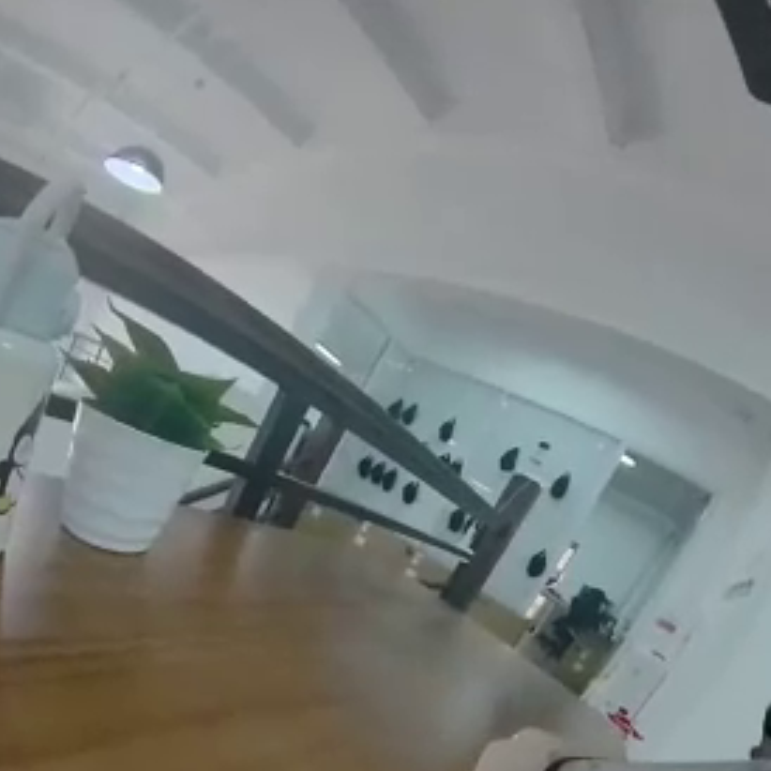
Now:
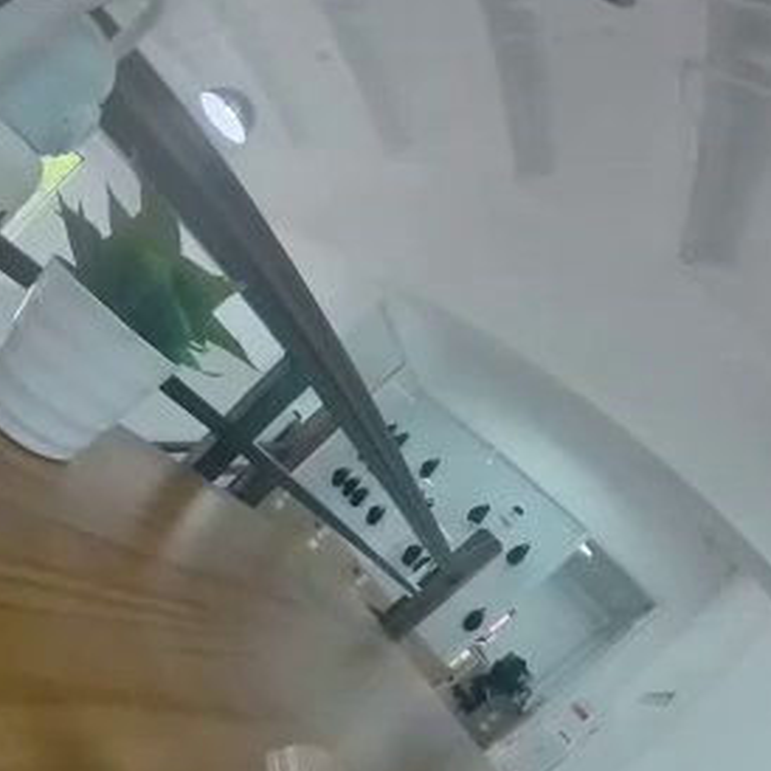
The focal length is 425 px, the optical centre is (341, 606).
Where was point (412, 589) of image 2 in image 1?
[465, 554]
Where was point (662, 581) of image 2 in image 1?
[712, 469]
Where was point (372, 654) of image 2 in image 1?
[442, 628]
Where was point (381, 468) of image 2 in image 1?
[398, 453]
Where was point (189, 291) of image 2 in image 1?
[197, 395]
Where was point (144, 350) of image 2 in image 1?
[178, 451]
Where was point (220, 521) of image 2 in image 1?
[270, 552]
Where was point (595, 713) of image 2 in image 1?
[682, 622]
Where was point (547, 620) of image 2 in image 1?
[611, 543]
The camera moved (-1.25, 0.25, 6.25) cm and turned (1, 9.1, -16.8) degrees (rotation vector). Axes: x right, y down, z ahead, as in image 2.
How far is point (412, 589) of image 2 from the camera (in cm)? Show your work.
Match in image 1: (465, 554)
Lens distortion: small
Without the rotation = (465, 554) rotated by (-1, -9.1, 16.8) degrees = (403, 590)
Disparity in x = 403 − 412 = -9 px, too small to triangulate
Depth by eye ≈ 186.2 cm
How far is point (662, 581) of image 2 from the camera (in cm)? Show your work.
Match in image 1: (712, 469)
Lens distortion: too large to triangulate
Depth by eye ≈ 313.8 cm
